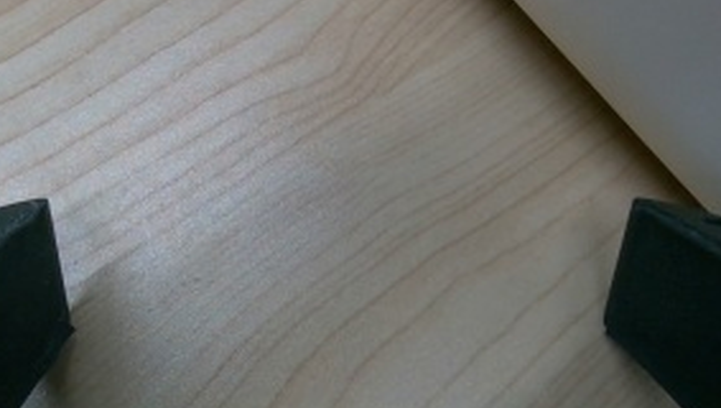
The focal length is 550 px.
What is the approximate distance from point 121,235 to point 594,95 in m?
0.10

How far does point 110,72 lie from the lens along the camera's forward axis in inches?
4.47

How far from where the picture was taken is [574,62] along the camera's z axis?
0.12m

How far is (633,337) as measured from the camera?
0.294ft

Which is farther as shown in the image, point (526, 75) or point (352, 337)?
point (526, 75)

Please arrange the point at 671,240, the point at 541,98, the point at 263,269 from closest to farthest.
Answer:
the point at 671,240 < the point at 263,269 < the point at 541,98

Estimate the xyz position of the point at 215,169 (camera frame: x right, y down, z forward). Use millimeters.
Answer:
(-29, -7, 107)

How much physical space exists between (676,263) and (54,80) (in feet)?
0.38

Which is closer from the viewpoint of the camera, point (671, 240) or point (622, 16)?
point (671, 240)

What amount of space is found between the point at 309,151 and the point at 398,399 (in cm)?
5.0

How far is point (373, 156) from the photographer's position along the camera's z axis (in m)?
0.11

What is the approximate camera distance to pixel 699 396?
75 millimetres

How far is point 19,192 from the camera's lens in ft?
0.33

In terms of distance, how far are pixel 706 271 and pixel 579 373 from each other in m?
0.03

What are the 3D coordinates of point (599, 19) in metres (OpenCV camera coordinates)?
(0.044, -0.034, 0.110)

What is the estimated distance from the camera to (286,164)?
0.11m

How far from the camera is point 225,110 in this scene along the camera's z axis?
0.11 m

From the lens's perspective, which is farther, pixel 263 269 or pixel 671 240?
pixel 263 269

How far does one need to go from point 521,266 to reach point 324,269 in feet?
0.12

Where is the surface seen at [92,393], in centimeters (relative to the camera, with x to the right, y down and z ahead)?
(-4.5, 3.2, 8.6)

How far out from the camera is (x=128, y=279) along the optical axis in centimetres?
9.5

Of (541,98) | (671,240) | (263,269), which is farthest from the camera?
(541,98)

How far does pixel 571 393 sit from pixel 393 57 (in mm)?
76
